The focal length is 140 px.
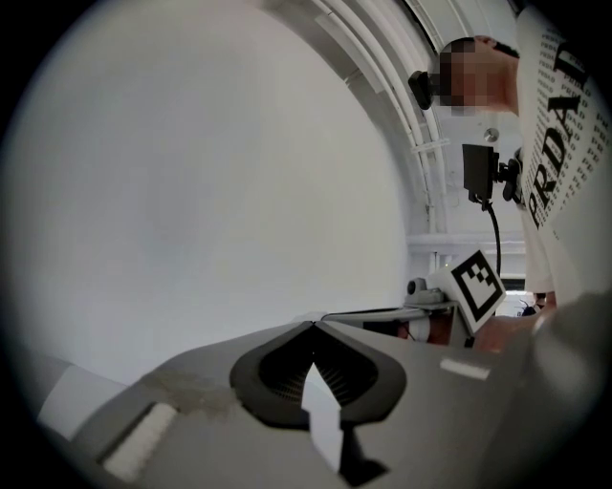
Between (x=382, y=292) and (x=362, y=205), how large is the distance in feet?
2.487

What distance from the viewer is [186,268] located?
291 mm

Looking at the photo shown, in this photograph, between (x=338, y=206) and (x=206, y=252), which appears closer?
(x=206, y=252)

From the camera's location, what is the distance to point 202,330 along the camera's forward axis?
30.2 cm

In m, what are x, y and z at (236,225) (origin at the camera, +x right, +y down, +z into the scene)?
(-0.198, -0.056, 0.378)

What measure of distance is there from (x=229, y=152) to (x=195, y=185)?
142mm

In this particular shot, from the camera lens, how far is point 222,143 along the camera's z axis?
33.1 centimetres

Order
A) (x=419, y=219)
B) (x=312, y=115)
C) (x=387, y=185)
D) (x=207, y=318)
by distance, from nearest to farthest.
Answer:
(x=207, y=318)
(x=312, y=115)
(x=387, y=185)
(x=419, y=219)

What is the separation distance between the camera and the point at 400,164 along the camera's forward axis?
1678 millimetres

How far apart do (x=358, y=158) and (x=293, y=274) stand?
85.8cm

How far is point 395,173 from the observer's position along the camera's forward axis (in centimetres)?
144.9

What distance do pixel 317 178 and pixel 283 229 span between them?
294 mm

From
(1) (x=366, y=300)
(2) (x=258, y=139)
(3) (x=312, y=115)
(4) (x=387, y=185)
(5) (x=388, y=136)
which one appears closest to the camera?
(2) (x=258, y=139)

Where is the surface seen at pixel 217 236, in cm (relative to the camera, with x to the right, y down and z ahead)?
(-23.6, -2.5, 34.3)

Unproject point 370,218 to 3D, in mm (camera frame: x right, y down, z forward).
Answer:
(430, -190, 930)

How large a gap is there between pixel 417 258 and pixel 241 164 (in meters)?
2.373

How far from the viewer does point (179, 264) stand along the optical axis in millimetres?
278

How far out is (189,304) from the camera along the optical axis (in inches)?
11.39

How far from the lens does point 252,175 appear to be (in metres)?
0.404

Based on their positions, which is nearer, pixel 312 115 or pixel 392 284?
pixel 312 115

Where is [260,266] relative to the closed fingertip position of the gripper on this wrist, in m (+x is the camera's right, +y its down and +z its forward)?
(-0.151, 0.011, 0.317)

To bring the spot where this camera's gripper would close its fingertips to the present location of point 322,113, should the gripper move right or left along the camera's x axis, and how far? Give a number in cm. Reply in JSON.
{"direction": "right", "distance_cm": 7.5}

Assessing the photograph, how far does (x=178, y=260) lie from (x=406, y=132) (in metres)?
2.018

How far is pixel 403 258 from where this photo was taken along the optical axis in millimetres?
1587

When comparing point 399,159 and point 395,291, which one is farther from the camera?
point 399,159

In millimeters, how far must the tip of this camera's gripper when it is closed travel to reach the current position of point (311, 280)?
466

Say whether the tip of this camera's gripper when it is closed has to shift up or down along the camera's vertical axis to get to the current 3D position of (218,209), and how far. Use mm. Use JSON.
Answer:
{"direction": "up", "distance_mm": 150}
